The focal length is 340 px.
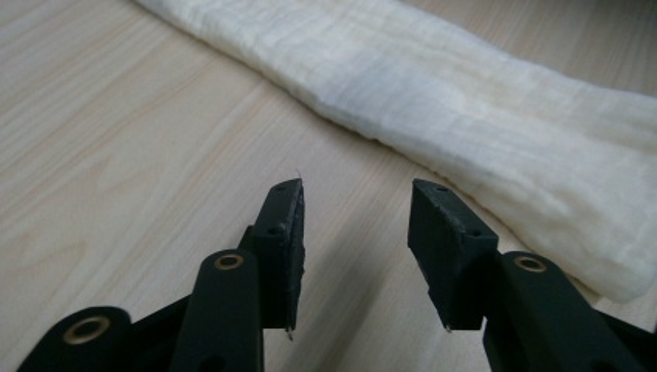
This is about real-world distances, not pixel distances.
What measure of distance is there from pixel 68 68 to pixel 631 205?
26.8cm

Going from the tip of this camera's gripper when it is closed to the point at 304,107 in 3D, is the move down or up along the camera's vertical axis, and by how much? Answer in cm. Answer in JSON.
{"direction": "up", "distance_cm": 4.5}

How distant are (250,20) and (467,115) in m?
0.12

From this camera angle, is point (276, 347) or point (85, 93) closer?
point (276, 347)

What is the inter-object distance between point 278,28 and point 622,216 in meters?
0.18

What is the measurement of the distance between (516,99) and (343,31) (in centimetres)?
9.5

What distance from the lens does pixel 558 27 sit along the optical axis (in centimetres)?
18.3

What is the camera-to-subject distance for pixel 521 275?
0.214 ft

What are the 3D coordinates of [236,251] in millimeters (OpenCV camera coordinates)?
(-20, 14, 73)

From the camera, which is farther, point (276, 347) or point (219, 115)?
point (219, 115)

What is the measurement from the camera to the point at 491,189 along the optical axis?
0.465 ft

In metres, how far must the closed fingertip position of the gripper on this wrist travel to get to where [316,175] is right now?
0.04

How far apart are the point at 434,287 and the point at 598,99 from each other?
14.6cm

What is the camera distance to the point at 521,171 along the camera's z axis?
0.14 meters

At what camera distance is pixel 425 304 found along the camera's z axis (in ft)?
0.40

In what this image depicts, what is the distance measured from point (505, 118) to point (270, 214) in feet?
0.42

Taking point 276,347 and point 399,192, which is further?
point 399,192

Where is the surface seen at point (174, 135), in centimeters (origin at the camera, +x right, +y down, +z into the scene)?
(-7.0, -2.3, 15.2)

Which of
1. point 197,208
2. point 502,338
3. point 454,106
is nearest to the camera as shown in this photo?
point 502,338

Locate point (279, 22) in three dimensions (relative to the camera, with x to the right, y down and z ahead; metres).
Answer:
(-0.027, -0.090, 0.183)

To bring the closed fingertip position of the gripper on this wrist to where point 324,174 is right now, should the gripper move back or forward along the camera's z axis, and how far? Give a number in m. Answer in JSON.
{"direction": "forward", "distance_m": 0.031}

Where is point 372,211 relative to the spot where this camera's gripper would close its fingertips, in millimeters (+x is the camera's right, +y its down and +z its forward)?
(8, 3, 24)

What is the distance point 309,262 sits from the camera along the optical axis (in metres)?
0.13

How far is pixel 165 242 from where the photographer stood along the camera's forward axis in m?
0.13

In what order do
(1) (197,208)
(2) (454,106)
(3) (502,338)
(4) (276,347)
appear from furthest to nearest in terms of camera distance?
(2) (454,106), (1) (197,208), (4) (276,347), (3) (502,338)

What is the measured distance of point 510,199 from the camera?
0.14 meters

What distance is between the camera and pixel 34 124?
0.506 feet
